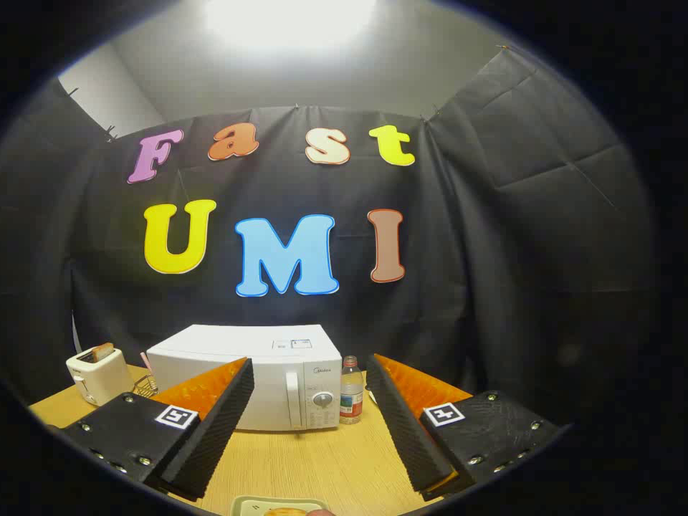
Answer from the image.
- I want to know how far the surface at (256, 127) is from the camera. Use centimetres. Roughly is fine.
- approx. 83 centimetres
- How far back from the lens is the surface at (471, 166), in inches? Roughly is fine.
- approx. 30 inches
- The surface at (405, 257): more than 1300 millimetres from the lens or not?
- nope
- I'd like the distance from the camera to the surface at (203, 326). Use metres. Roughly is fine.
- approx. 0.55 metres
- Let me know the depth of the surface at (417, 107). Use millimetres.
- approx. 1099 millimetres
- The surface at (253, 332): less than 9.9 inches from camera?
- nope
